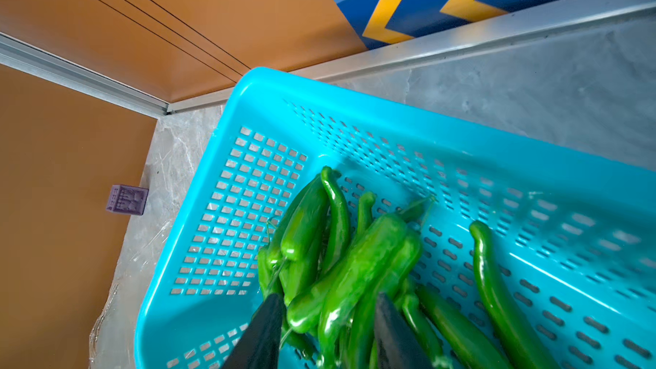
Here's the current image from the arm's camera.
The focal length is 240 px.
Q1. If the teal basket located at (584, 215) were nudged toward the picture's centre line, which way would it travel, left or right?
A1. left

Q2. Would the horizontal pixel coordinate of the centre be smaller than that of the small green pepper located at (484, 362)?
A2. yes

Q3. Suppose two grippers wait at opposite side edges of the image. Which one, right or left, has the shorter reach to the teal basket located at (584, 215)?
A3. right

